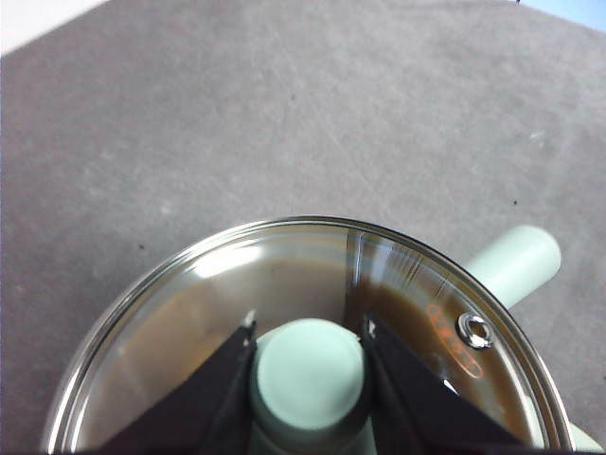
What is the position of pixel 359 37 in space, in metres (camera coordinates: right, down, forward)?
(0.060, -0.233, 0.528)

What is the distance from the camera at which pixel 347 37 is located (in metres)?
0.527

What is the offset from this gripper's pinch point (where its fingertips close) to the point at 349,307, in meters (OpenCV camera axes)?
(0.015, 0.002, 0.047)

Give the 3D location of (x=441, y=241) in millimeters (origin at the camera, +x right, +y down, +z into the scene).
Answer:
(110, 11, 361)

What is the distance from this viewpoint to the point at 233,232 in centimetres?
17.1

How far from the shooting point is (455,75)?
496 mm

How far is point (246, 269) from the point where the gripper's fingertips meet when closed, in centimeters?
5.4

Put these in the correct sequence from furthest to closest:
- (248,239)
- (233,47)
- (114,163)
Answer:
1. (233,47)
2. (114,163)
3. (248,239)

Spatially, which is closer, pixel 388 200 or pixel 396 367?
pixel 396 367

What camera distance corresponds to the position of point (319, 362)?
0.337 ft

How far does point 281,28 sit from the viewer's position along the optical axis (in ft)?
1.724

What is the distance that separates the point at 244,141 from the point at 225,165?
3.5cm

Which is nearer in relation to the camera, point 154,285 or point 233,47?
point 154,285

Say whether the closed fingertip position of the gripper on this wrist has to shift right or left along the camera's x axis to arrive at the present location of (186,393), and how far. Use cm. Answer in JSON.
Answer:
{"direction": "left", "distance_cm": 2.5}

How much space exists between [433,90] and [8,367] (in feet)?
1.497

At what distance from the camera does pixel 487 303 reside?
0.509 feet

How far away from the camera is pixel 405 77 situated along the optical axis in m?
0.488

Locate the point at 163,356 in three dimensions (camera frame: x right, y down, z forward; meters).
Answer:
(-0.050, 0.044, 0.148)

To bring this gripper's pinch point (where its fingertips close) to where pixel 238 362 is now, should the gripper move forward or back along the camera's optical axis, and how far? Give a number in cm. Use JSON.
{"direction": "back", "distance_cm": 2.7}

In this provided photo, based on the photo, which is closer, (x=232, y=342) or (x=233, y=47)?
(x=232, y=342)

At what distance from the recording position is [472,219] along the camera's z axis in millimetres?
377

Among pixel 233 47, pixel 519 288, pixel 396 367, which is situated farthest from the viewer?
pixel 233 47

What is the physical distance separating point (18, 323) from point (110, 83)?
0.259 metres

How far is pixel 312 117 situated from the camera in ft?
1.438

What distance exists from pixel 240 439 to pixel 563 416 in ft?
0.330

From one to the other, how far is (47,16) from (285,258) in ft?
1.602

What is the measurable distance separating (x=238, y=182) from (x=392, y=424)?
12.34 inches
